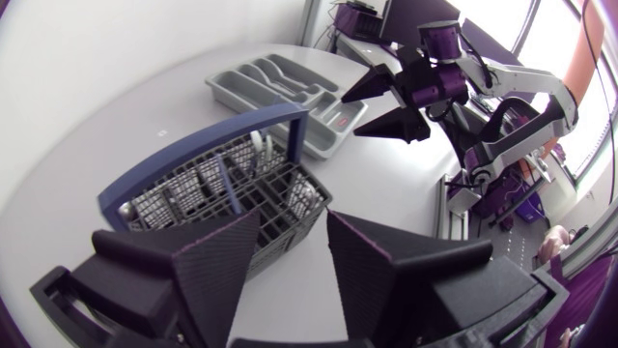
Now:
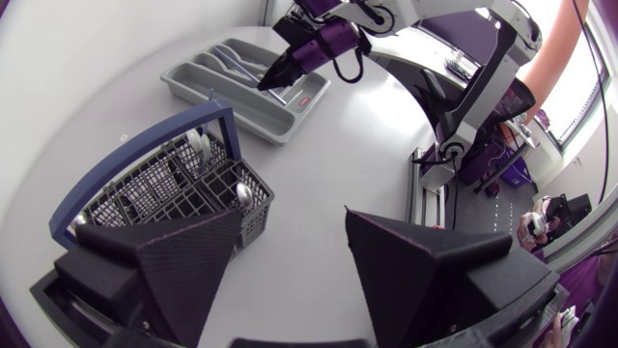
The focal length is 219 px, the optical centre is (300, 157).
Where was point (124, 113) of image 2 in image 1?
[163, 110]
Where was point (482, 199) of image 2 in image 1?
[496, 233]
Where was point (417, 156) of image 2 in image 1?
[445, 181]
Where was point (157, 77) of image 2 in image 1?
[201, 81]
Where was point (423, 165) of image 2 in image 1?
[450, 190]
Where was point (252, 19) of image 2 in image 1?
[289, 38]
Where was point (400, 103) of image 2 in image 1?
hidden
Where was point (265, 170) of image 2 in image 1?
hidden
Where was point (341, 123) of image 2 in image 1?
[376, 145]
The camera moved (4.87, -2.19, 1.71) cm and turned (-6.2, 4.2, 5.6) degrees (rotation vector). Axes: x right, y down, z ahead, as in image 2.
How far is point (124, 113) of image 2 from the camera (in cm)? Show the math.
Match in image 1: (163, 110)
Lens distortion: too large to triangulate
Depth: about 40.9 cm
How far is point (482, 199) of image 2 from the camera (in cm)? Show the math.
Match in image 1: (496, 233)
Lens distortion: too large to triangulate
Depth: about 146.7 cm
